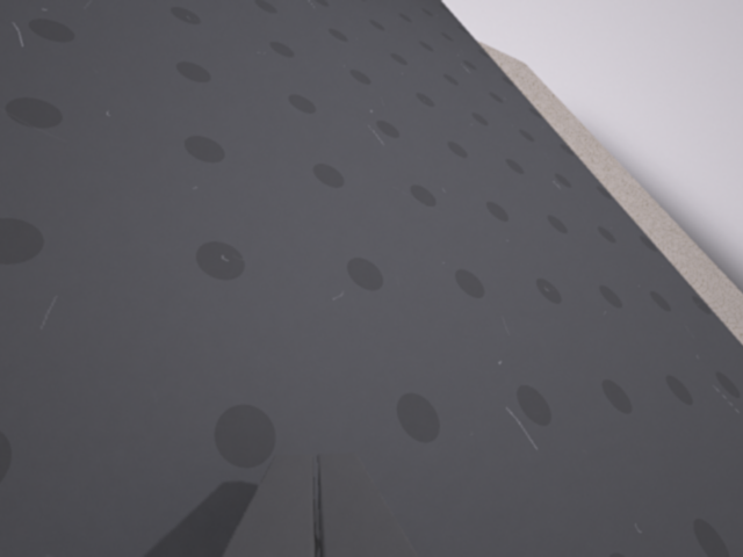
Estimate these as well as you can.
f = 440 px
Relative to the end effector, the spot at (406,485) falls on the right.
The straight-line distance between the gripper tips and the spot at (116,125) is 5.1 in.
In this camera frame, the fingers aim at the spot at (98,26) once they move up.
To be level with the spot at (406,485), the gripper must still advance 0.7 in.
Horizontally, the spot at (98,26) is offset from the gripper to the left.
